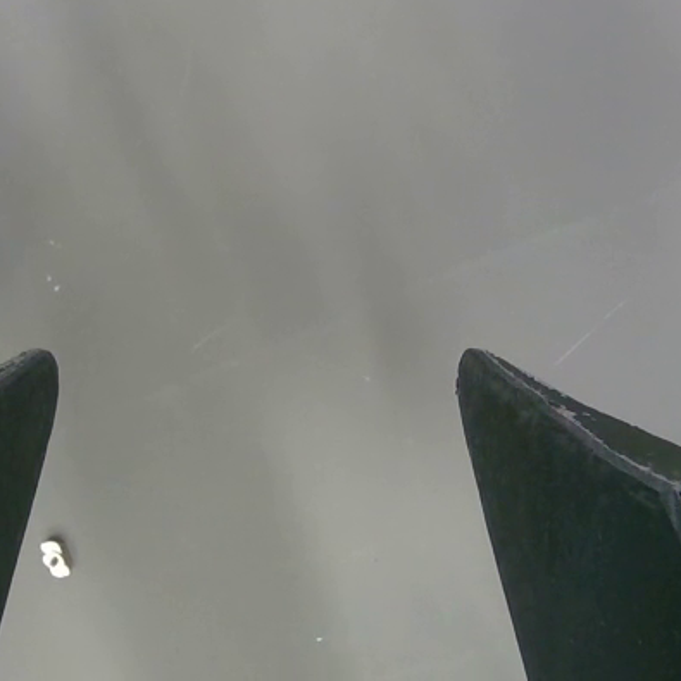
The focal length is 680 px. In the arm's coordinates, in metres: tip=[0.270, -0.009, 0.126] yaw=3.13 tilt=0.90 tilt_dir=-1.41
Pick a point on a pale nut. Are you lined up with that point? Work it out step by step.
Pale nut: at (56, 557)
Spot straight below the gripper: (320, 327)
Error right in the image ≈ -0.113 m
Error up in the image ≈ -0.100 m
Image right, in the arm's axes = (cos(yaw), sin(yaw)) = (cos(3.13), sin(3.13)) = (-1.000, 0.012)
Image up, in the arm's axes = (-sin(yaw), cos(yaw)) = (-0.012, -1.000)
Move = error right × image right + error up × image up = -0.113 × (-1.000, 0.012) + (-0.100) × (-0.012, -1.000) = (0.114, 0.099) m
New position = tip + move = (0.270, -0.009) + (0.114, 0.099) = (0.384, 0.090) m
Length of the move = √(0.114² + 0.099²) = 0.151 m
Lined up (within 0.02 m)? 0.151 ≥ 0.02, so no
